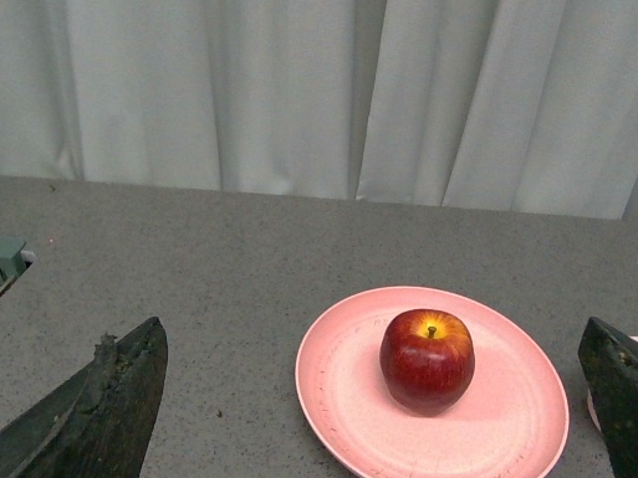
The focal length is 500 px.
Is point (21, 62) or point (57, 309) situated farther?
point (21, 62)

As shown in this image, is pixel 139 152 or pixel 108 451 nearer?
pixel 108 451

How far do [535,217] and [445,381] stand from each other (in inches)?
16.84

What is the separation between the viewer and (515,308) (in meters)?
0.548

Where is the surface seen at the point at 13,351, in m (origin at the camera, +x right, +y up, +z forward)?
(-0.288, -0.106, 0.463)

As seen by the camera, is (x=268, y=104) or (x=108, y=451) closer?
(x=108, y=451)

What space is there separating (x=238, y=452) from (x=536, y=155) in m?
0.553

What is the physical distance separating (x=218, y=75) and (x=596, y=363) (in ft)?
2.107

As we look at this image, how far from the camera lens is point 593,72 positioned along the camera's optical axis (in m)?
0.614

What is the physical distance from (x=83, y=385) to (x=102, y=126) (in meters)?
0.704

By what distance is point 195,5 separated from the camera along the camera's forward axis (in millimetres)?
602

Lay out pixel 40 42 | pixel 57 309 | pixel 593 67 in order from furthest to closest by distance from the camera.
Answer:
pixel 40 42, pixel 593 67, pixel 57 309

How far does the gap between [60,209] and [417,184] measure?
0.501m

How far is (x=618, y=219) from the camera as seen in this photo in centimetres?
72.9

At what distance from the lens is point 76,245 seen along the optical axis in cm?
61.2

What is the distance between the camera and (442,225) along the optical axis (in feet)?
2.255

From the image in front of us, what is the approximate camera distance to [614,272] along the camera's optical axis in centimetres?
61.7

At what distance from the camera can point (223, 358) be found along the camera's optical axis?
464mm

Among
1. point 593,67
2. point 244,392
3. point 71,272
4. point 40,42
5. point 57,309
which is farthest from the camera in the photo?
point 40,42

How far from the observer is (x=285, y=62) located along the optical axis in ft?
2.076

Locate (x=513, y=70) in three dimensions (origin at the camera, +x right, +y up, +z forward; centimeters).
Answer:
(23.9, 20.8, 60.7)

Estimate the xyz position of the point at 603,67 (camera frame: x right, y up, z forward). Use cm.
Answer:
(35.3, 21.3, 60.9)

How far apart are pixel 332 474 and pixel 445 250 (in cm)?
34.8
